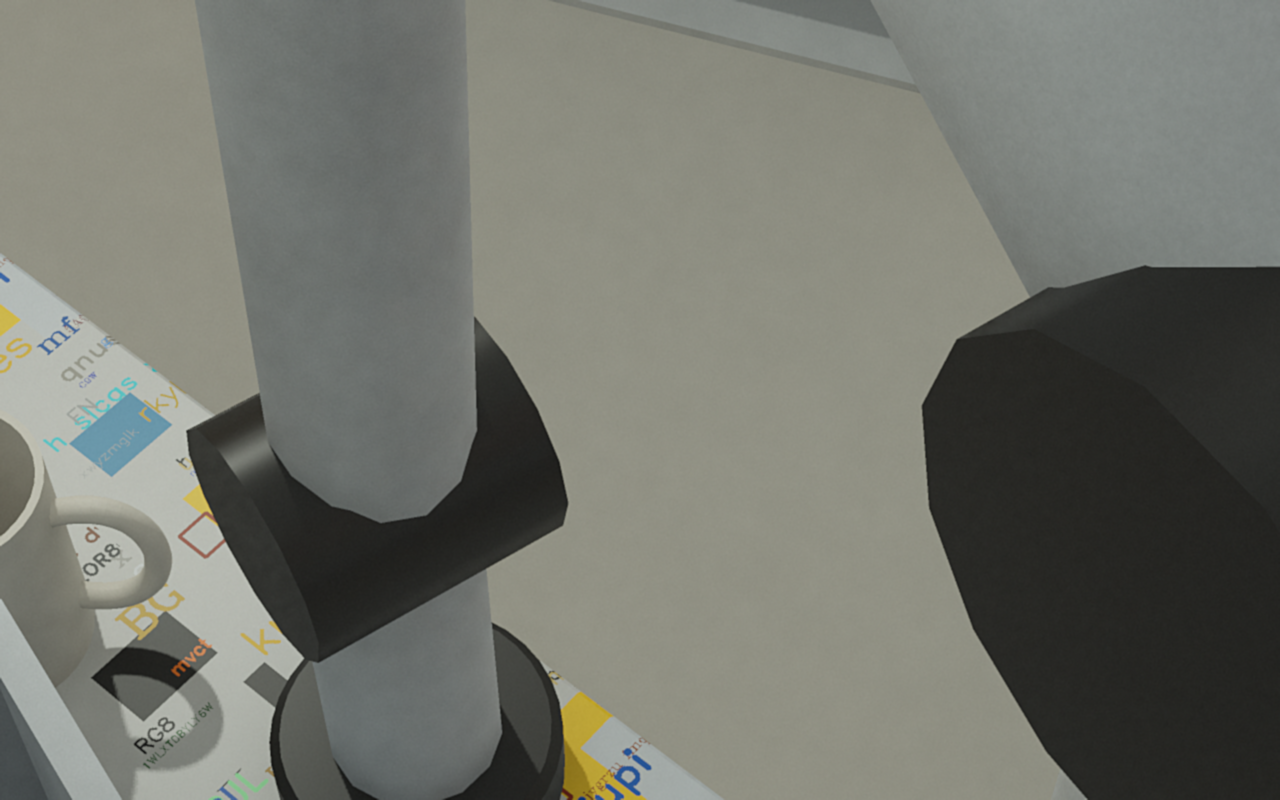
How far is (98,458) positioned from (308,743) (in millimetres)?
176

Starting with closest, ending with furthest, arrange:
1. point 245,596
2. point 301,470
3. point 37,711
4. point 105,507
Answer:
1. point 301,470
2. point 37,711
3. point 105,507
4. point 245,596

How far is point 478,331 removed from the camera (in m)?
0.721

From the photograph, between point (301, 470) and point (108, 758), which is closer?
point (301, 470)

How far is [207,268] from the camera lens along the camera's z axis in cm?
202.2

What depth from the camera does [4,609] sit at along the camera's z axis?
2.604 feet

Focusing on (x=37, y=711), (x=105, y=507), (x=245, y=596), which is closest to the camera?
(x=37, y=711)

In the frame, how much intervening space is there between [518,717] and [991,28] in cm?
62.4

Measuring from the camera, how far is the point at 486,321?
199.1cm

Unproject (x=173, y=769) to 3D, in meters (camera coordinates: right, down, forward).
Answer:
(-0.168, 0.133, 0.894)

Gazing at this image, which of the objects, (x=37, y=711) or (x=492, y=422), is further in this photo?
(x=37, y=711)

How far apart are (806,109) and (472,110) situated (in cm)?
28.5

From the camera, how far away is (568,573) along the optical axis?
1854 mm

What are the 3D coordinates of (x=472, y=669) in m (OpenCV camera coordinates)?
(-0.054, 0.086, 0.796)

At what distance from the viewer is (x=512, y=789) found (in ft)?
2.792

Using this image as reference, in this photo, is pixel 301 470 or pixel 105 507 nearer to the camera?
pixel 301 470

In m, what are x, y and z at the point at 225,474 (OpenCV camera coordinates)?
(-0.118, 0.021, 0.705)

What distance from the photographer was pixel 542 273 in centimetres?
201.9

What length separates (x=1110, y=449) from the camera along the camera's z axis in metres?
0.257

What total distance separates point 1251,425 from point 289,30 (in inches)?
12.53

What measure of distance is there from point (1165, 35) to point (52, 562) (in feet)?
2.206

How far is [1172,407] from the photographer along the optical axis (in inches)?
9.60

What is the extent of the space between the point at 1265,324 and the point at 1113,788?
71 millimetres
